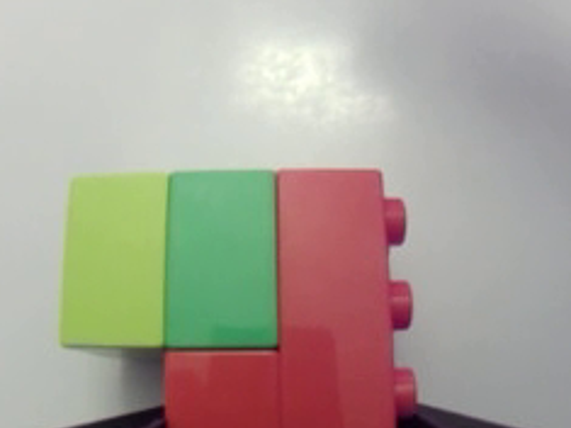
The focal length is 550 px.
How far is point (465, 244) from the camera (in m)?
0.130
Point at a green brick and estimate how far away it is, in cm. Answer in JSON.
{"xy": [222, 258], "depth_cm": 8.5}
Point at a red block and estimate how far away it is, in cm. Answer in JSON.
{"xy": [222, 383], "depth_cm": 8.1}
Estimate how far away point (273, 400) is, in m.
0.081
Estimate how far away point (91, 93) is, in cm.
14.4
